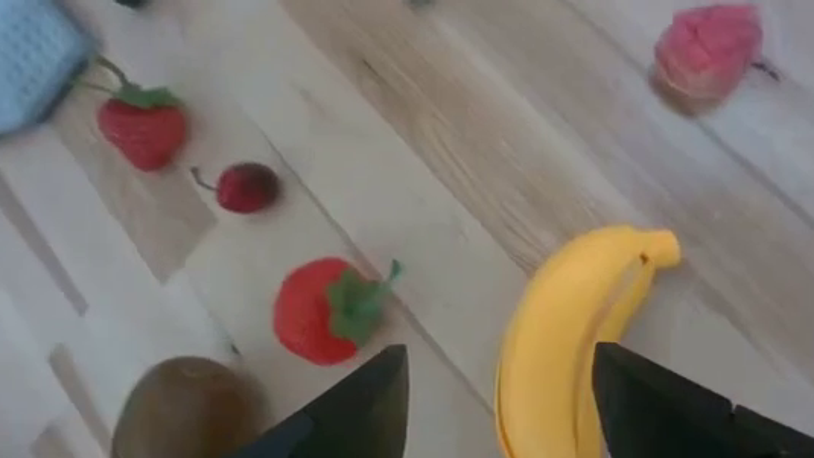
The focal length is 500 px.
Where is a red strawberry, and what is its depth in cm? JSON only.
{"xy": [329, 302], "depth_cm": 17.0}
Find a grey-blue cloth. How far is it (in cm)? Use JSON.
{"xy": [29, 46], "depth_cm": 24.6}
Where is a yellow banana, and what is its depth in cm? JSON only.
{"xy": [586, 289], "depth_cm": 14.7}
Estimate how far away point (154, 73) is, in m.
0.237
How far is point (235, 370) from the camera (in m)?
0.223
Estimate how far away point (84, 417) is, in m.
0.253
